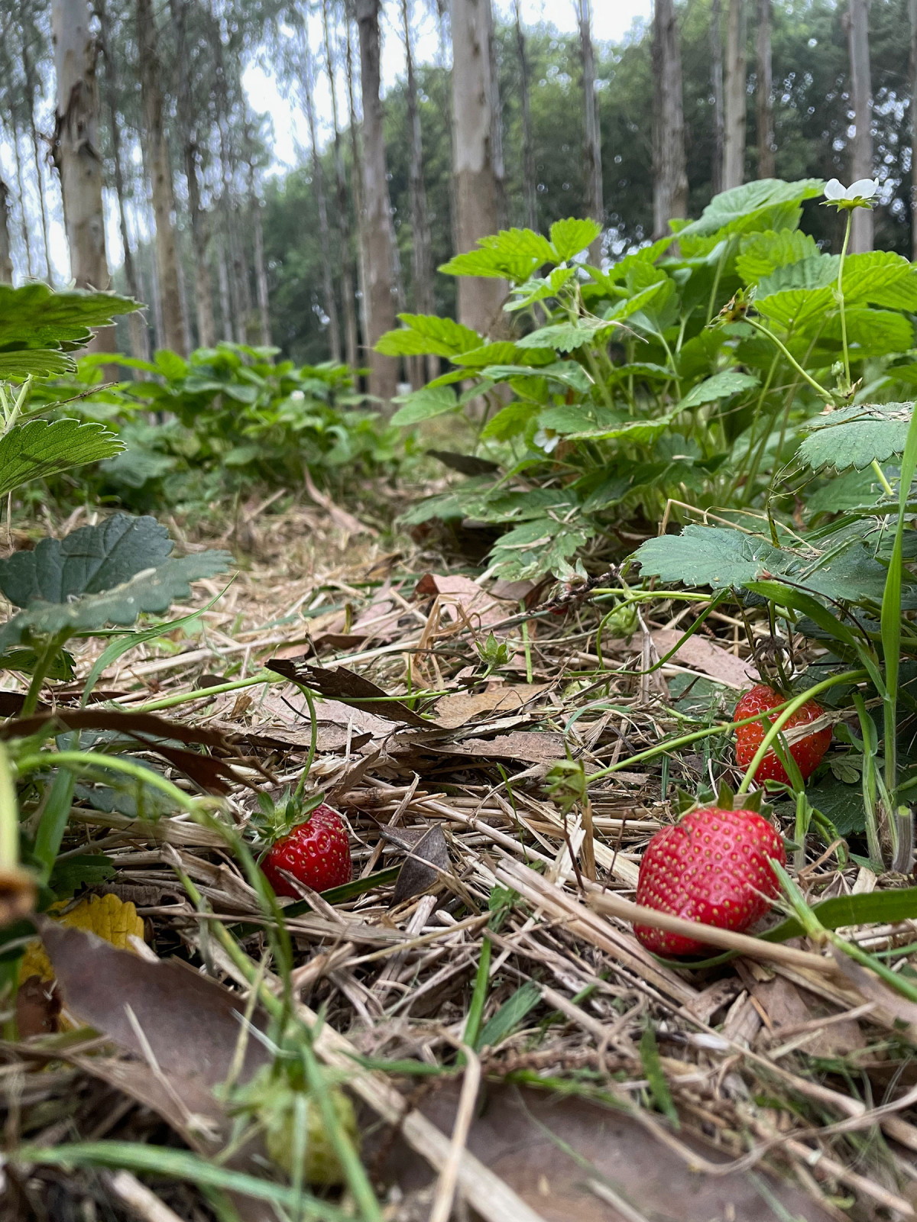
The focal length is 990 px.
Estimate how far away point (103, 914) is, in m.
0.233
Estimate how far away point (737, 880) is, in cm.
22.4
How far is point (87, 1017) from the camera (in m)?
0.206
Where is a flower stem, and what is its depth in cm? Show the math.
Position in the image: (840, 296)
Edge pixels: (845, 389), (850, 211)
Size in pixels = sqrt((850 - 845)**2 + (389 - 211)**2) = 178 px
Real size ~ 5.9 cm
Depth = focal length * real size / size in pixels = 990 * 5.9 / 178 = 32.8 cm
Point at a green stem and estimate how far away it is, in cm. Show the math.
Position in the image: (721, 727)
Edge pixels: (590, 779), (863, 674)
Size in pixels = sqrt((863 - 590)**2 + (779 - 674)**2) = 292 px
Real size ~ 7.8 cm
Depth = focal length * real size / size in pixels = 990 * 7.8 / 292 = 26.4 cm
